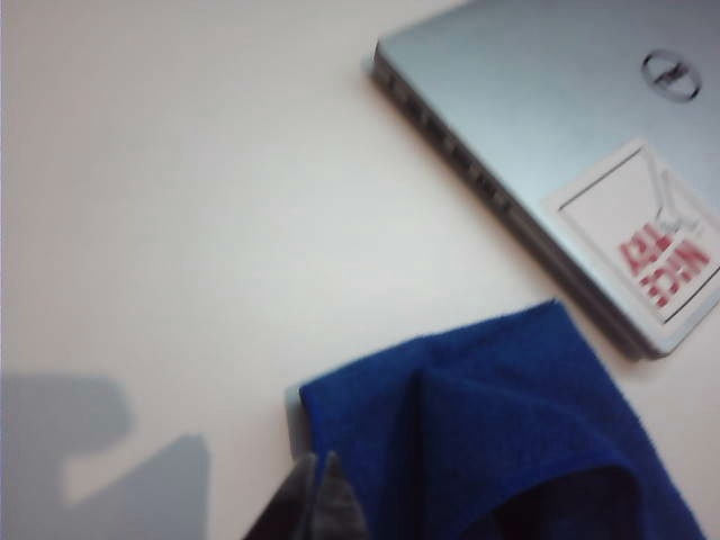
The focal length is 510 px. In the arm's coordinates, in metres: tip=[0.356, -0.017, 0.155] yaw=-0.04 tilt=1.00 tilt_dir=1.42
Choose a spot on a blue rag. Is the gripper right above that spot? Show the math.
Blue rag: pixel (491, 430)
Spot straight below the gripper: (289, 510)
Offset right in the image ≈ 0.065 m
Offset up in the image ≈ 0.025 m
Image right, in the arm's axes = (cos(yaw), sin(yaw)) = (cos(-0.04), sin(-0.04)) = (0.999, -0.040)
Image up, in the arm's axes = (-sin(yaw), cos(yaw)) = (0.040, 0.999)
Move = offset right · image right + offset up · image up = 0.065 · (0.999, -0.040) + 0.025 · (0.040, 0.999) = (0.066, 0.022) m
Goal = tip + move = (0.356, -0.017) + (0.066, 0.022) = (0.422, 0.005) m
Length of the move = √(0.066² + 0.022²) = 0.070 m
Lined up (within 0.02 m)? 0.070 ≥ 0.02, so no
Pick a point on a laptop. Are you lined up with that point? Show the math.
Laptop: pixel (574, 109)
Spot straight below the gripper: (289, 510)
Offset right in the image ≈ 0.143 m
Offset up in the image ≈ 0.214 m
Image right, in the arm's axes = (cos(yaw), sin(yaw)) = (cos(-0.04), sin(-0.04)) = (0.999, -0.040)
Image up, in the arm's axes = (-sin(yaw), cos(yaw)) = (0.040, 0.999)
Move = offset right · image right + offset up · image up = 0.143 · (0.999, -0.040) + 0.214 · (0.040, 0.999) = (0.151, 0.208) m
Goal = tip + move = (0.356, -0.017) + (0.151, 0.208) = (0.507, 0.191) m
Length of the move = √(0.151² + 0.208²) = 0.257 m
Lined up (within 0.02 m)? 0.257 ≥ 0.02, so no
